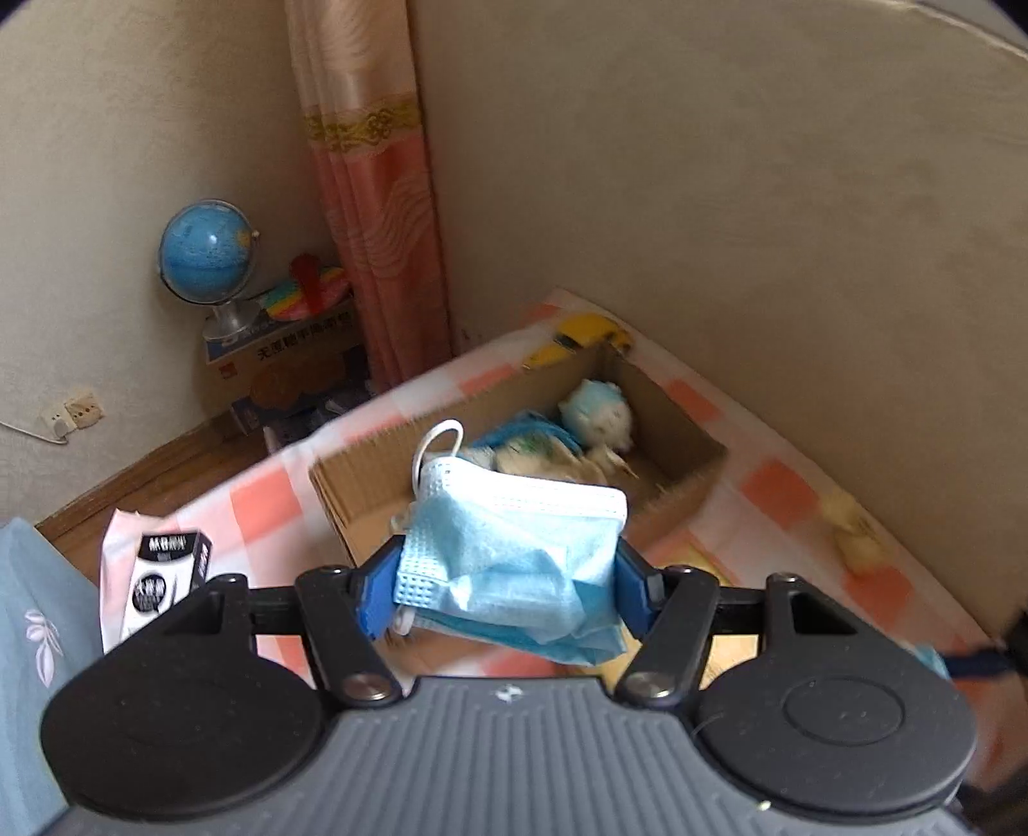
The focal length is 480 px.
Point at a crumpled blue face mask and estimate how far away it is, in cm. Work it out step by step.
Position in the image: (514, 554)
Edges: (405, 537), (613, 580)
Size in pixels = √((613 − 405)² + (580 − 537)²) = 212 px
True size ≈ 5.7 cm
Depth = focal length × true size / size in pixels = 480 × 5.7 / 212 = 12.9 cm
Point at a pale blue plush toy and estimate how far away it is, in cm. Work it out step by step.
Position in the image: (598, 418)
Edges: (575, 389), (630, 449)
Size in pixels = √((630 − 575)² + (449 − 389)²) = 81 px
True size ≈ 5.9 cm
Depth = focal length × true size / size in pixels = 480 × 5.9 / 81 = 35.0 cm
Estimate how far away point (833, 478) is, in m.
0.33
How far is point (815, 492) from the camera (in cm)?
32.1
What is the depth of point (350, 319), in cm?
92.4
